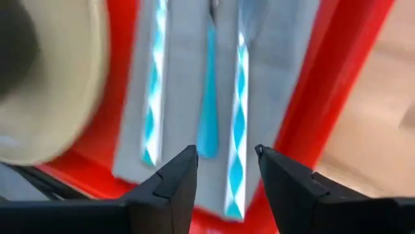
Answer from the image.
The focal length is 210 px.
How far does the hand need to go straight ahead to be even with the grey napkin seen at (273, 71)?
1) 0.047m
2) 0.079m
1
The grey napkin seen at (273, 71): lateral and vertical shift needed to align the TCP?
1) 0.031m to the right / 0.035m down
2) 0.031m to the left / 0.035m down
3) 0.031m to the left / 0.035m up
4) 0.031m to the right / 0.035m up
4
